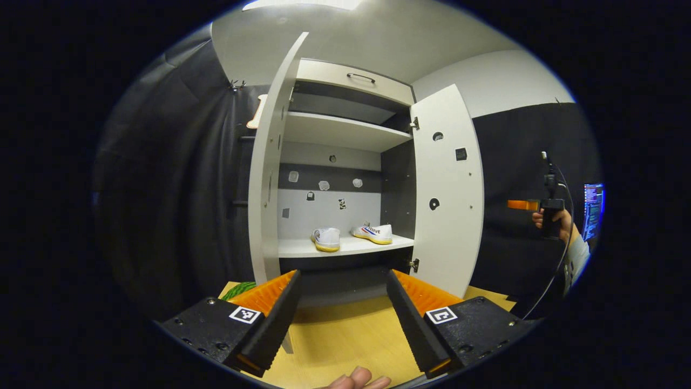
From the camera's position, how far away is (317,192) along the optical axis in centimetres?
72.7

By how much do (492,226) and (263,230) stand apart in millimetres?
1622

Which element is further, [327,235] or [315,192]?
[315,192]

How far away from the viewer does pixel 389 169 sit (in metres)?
0.765

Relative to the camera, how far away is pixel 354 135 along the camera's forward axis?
63.1cm

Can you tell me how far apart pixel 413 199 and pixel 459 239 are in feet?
0.850

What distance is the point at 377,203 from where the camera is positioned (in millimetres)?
832

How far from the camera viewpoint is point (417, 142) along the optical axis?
562mm

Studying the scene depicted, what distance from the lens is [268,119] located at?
0.173 m

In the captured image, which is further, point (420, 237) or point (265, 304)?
point (420, 237)

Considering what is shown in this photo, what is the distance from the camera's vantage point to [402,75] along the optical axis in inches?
66.58

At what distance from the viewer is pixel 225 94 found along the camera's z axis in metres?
0.694

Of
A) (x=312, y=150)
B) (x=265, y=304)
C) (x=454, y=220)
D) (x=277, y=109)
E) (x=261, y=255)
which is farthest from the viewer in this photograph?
(x=312, y=150)

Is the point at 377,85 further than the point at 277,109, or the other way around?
the point at 377,85

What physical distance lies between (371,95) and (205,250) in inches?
42.47

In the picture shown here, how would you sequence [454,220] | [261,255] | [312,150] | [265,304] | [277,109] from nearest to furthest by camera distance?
[265,304], [261,255], [277,109], [454,220], [312,150]

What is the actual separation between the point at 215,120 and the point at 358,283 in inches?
47.31

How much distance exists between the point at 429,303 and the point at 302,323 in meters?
0.591

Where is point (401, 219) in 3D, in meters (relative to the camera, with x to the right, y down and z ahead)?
(0.227, 0.102, 0.672)

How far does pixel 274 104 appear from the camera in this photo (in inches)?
6.92

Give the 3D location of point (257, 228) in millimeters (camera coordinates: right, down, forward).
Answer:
(-95, 38, 167)

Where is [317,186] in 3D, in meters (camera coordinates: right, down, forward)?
(-0.121, -0.053, 0.726)

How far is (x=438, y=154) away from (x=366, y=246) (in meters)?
0.401
